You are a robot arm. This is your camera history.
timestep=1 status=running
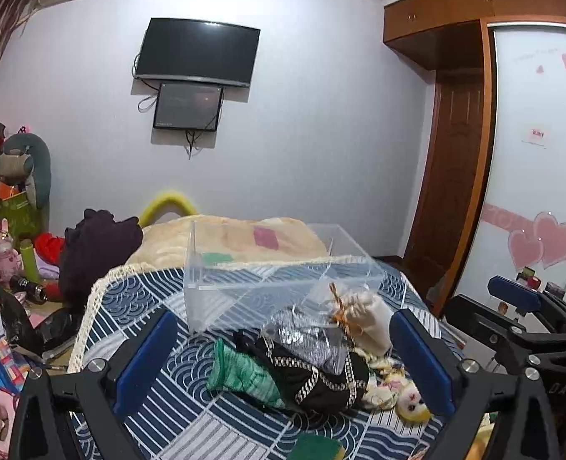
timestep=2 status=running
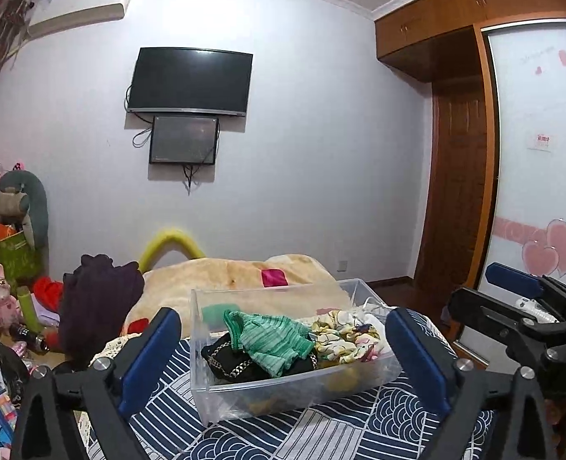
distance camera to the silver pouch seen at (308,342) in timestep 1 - 24 centimetres
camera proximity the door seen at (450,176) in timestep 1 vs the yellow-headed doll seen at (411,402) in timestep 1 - the yellow-headed doll
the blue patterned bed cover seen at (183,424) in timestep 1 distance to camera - 17 centimetres
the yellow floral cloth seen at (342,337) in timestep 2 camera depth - 27 centimetres
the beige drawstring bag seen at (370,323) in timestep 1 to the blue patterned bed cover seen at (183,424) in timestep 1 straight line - 22 centimetres
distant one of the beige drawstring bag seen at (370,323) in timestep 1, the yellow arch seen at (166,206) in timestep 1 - the yellow arch
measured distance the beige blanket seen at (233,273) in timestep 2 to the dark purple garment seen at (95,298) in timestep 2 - 45 centimetres
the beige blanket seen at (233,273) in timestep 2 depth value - 82 centimetres
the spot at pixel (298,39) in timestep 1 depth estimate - 144 centimetres
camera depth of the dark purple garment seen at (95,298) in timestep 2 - 57 centimetres
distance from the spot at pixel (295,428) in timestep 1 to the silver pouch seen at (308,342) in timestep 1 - 9 centimetres
